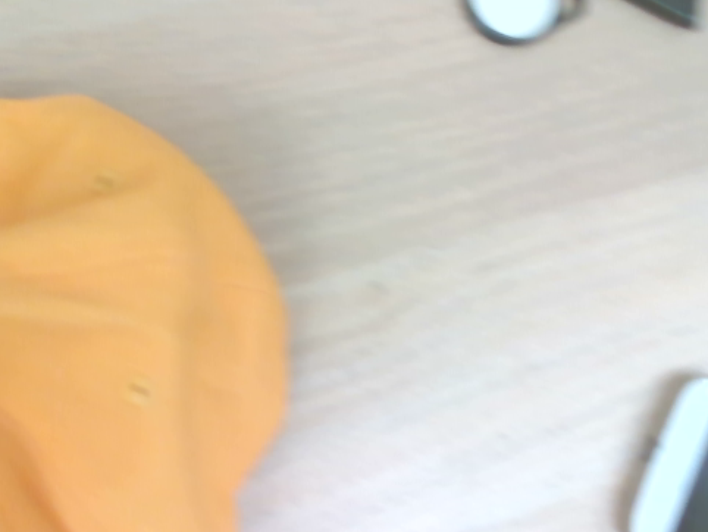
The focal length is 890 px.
> What depth would a depth sensor at the camera report for the point at column 541, row 162 (centimetres)? Just the number.
31.9
> Nearer to camera: the point at column 116, row 271, or the point at column 483, row 319?
point at column 116, row 271
> Along the viewing direction, how far away is the point at column 604, row 462 (centimetres)? Just the number.
32.4
> How far does the point at column 331, row 343 lie from the point of view of this shot (centimetres)? Just the number.
30.3
> what's the real distance the point at column 641, row 71 to the point at column 483, row 319
Give it in centimetres. Just the number.
10.8
